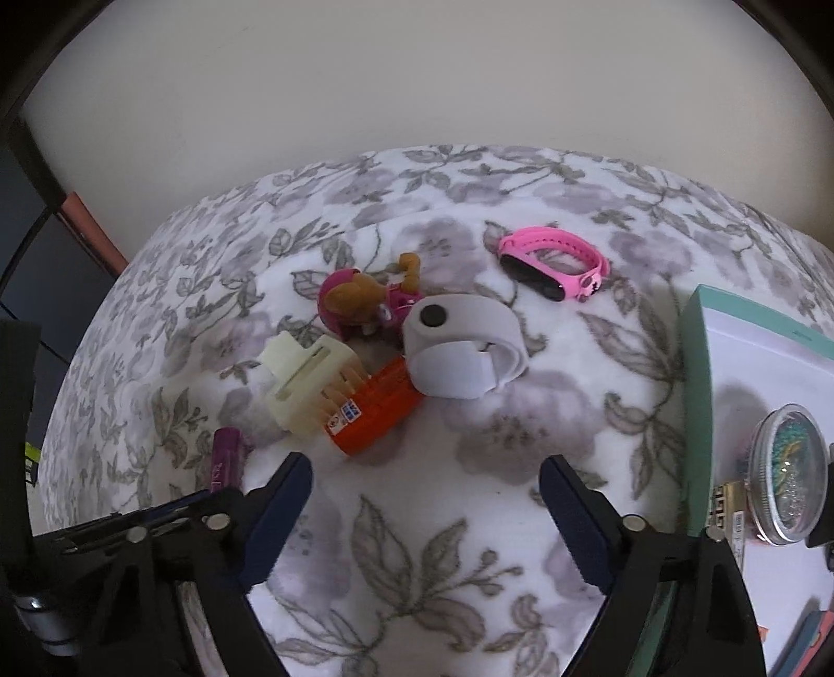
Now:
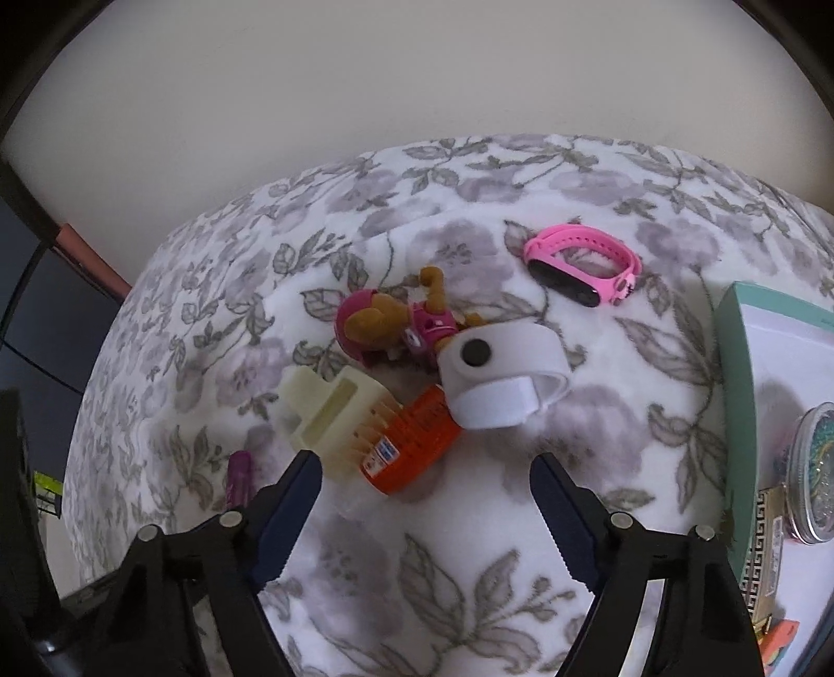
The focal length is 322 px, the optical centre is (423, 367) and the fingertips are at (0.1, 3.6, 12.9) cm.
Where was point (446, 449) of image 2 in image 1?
[406, 414]
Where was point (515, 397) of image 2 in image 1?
[474, 373]
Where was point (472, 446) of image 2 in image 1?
[431, 414]
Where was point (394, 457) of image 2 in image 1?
[356, 417]
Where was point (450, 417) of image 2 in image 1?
[410, 383]
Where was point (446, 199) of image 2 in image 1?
[435, 199]
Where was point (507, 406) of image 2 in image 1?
[464, 376]
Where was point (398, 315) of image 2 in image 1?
[375, 292]
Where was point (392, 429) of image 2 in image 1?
[358, 394]
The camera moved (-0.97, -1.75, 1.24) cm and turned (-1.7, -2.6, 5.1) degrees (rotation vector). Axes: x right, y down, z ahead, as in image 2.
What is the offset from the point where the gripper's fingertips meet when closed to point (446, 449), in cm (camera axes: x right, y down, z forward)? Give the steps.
Match in image 1: (406, 414)
Lens distortion: small
Without the rotation = (406, 414) rotated by (1.7, 2.6, -5.1) degrees = (424, 405)
Parallax in y = 405 - 449 = -44 px
Pixels from centre = 405 - 367 = 38 px
Depth = (focal length * move down - pixels from centre * move ahead) / parallax = (322 * (-1.75) - 38 * 1.24) / (-44) = (-563.5 - 47.12) / (-44) = -610.62 / (-44) = 13.9 cm
Right of the camera = (x - centre x) * depth / focal length = (446 - 423) * 13.9 / 322 = 1.0 cm
Down from the camera = (y - centre y) * depth / focal length = (449 - 367) * 13.9 / 322 = 3.5 cm
From the fingertips = (right, down, depth) - fingertips = (1.0, 3.5, 13.9) - (0.1, 3.6, 12.9) = (0.9, -0.1, 1.0) cm
Is that point where the fingertips would close? maybe
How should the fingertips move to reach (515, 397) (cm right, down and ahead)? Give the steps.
Match in image 1: (474, 373)
Lens distortion: small
Without the rotation = (474, 373) rotated by (1.7, 2.6, -5.1) degrees = (489, 358)
Parallax in y = 358 - 397 = -39 px
Pixels from centre = 358 - 367 = -9 px
Depth = (focal length * move down - pixels from centre * move ahead) / parallax = (322 * (-1.75) - (-9) * 1.24) / (-39) = (-563.5 - (-11.16)) / (-39) = -552.34 / (-39) = 14.2 cm
Right of the camera: about 4.2 cm
Down from the camera: about 1.4 cm
From the fingertips = (right, down, depth) - fingertips = (4.2, 1.4, 14.2) - (0.1, 3.6, 12.9) = (4.1, -2.2, 1.3) cm
Is that point where the fingertips would close? no
